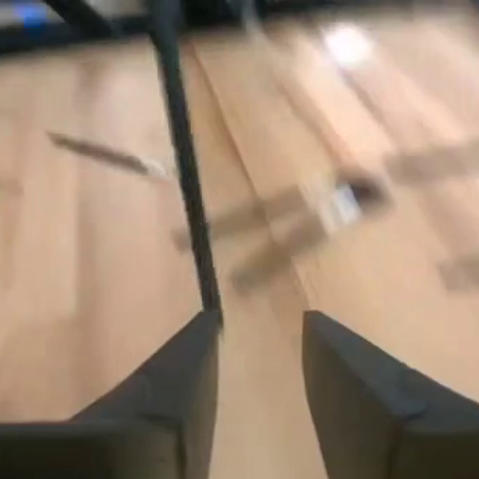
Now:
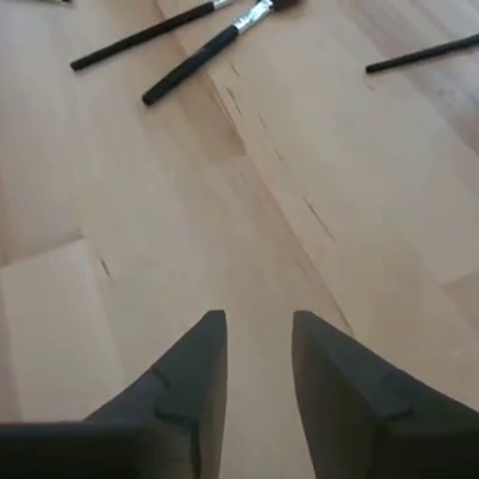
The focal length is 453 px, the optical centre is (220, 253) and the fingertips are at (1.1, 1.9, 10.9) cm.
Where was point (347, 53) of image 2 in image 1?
[428, 263]
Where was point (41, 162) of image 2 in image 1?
[137, 329]
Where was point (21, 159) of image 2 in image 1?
[121, 324]
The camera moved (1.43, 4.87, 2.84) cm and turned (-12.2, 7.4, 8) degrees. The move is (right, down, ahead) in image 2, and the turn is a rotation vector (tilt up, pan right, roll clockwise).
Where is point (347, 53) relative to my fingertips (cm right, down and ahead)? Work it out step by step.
Match in image 1: (428, 263)
Lens distortion: small
Without the rotation = (428, 263) rotated by (12.2, -7.4, -8) degrees = (358, 143)
Parallax in y = 143 - 53 = 90 px
Pixels from centre = 143 - 253 = -110 px
Depth = (focal length · move down - pixels from centre · move ahead) / parallax = (453 · 4.87 - (-110) · 2.84) / 90 = (2206.11 - (-312.4)) / 90 = 2518.51 / 90 = 28.0 cm
Right of the camera = (x - centre x) · depth / focal length = (347 - 220) · 28.0 / 453 = 7.8 cm
Down from the camera = (y - centre y) · depth / focal length = (53 - 253) · 28.0 / 453 = -12.4 cm
From the fingertips = (right, down, depth) - fingertips = (7.8, -12.4, 28.0) - (1.1, 1.9, 10.9) = (6.7, -14.3, 17.1) cm
If I closed now, would that point be between the fingertips? no
